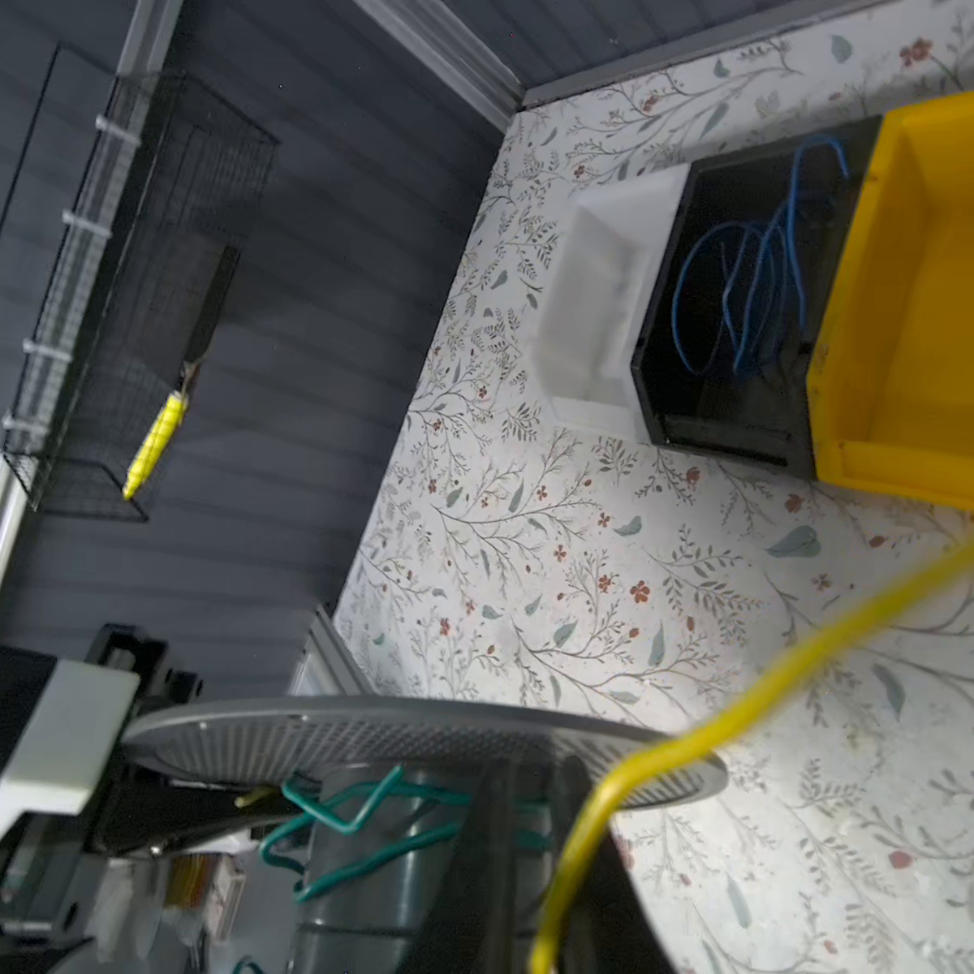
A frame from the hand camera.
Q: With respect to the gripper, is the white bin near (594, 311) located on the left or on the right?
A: right
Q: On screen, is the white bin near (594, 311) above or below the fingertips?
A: above
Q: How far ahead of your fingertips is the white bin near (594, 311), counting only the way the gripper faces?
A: about 44.4 centimeters
